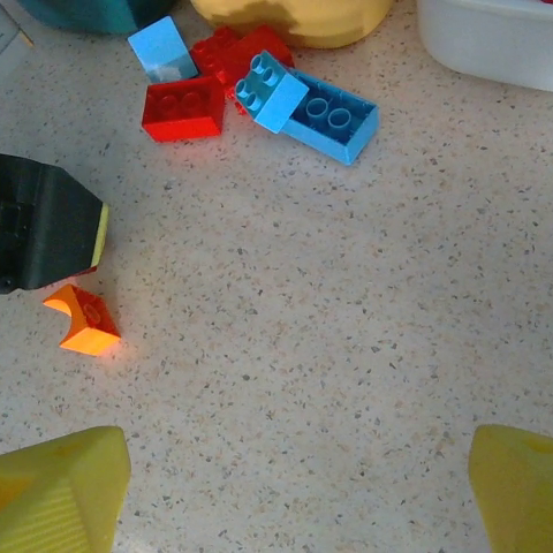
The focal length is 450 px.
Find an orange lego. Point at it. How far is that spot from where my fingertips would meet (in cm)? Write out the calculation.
Where the fingertips would meet: at (297, 448), depth ≈ 9.3 cm
Orange lego: at (81, 320), depth ≈ 25.2 cm
Ahead = object depth - fingertip depth = 25.2 - 9.3 = 15.9 cm
Right of the fingertips ≈ -11.9 cm
Down from the fingertips ≈ -1.2 cm
Straight-line distance = √(ahead² + right² + down²) = √(15.9² + (-11.9)² + (-1.2)²) = 19.9 cm
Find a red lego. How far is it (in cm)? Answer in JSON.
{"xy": [184, 106], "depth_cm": 28.5}
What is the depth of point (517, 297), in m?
0.227
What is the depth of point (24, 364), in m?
0.280
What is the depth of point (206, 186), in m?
0.289
